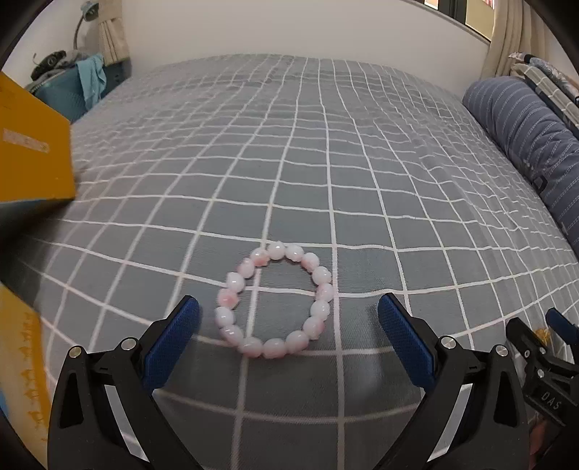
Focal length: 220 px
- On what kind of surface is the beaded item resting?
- It is resting on a dark grey fabric with a pattern of white grid lines.
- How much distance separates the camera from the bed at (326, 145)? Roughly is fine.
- 11 in.
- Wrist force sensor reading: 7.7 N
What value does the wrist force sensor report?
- The wrist force sensor reports 7.7 N.
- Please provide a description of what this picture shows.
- The picture shows a pale pink beaded bracelet lying on a dark grey fabric with a white grid pattern, with black and blue gripper fingers visible in the foreground.
